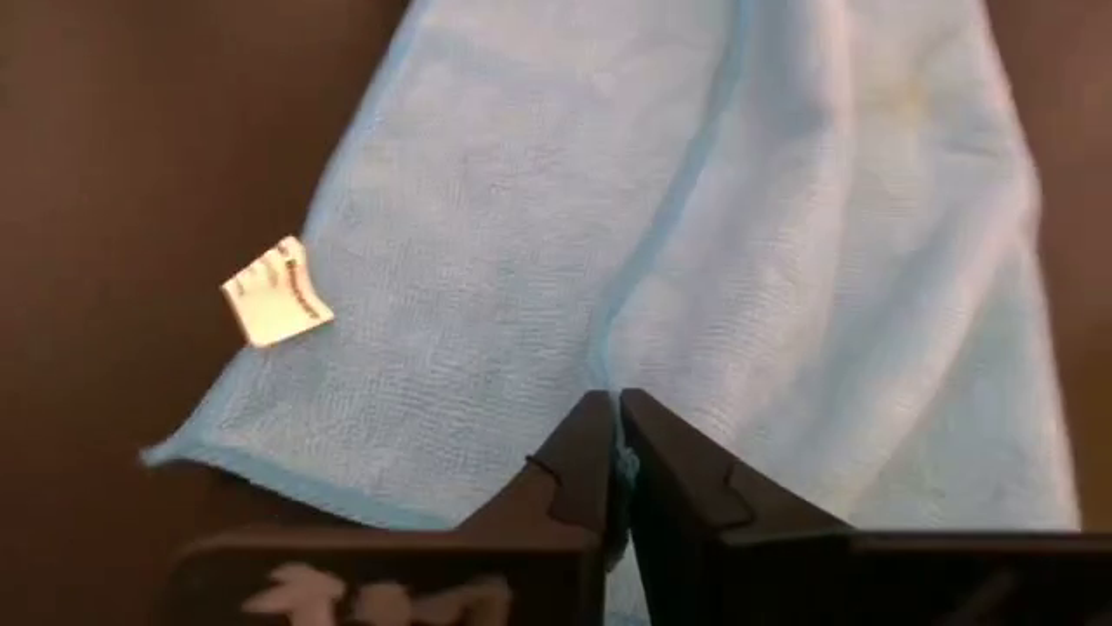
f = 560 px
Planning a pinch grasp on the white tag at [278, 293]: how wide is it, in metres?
0.020 metres
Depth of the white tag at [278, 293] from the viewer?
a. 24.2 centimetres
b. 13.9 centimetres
b. 13.9 centimetres
